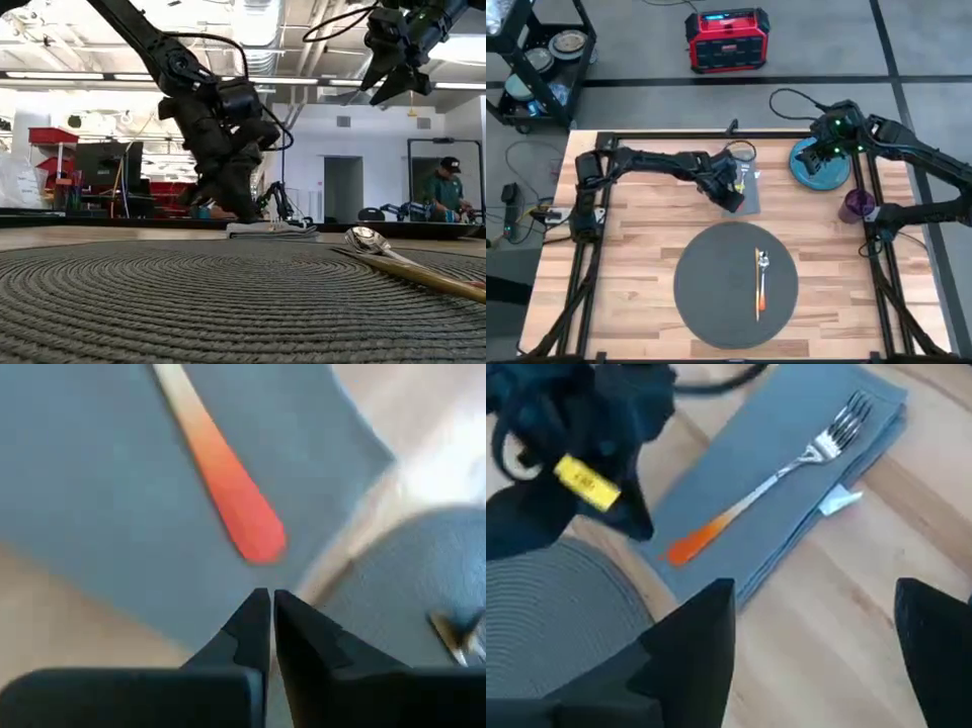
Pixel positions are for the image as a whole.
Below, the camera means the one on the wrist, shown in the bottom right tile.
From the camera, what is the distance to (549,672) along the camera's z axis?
0.412 m

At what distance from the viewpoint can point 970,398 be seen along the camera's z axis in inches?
12.98

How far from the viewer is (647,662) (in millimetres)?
68

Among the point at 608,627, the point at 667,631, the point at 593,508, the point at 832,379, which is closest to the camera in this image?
the point at 667,631

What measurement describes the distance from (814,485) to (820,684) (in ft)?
0.480

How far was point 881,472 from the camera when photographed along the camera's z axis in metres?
0.344

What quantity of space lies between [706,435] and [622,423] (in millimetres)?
139

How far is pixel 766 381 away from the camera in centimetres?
40.3

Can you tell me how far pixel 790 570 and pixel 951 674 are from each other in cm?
27.6

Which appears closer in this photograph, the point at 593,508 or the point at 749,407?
the point at 593,508

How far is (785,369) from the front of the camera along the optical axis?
0.397 m

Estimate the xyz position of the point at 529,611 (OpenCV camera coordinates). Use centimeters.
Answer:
(-17.7, 5.8, 43.9)

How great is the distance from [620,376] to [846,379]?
7.23 inches

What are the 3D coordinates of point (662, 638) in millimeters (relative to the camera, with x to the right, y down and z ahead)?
(-10, 15, 76)

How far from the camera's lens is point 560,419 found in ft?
0.947

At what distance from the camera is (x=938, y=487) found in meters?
0.324

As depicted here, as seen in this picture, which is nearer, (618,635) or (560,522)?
(560,522)
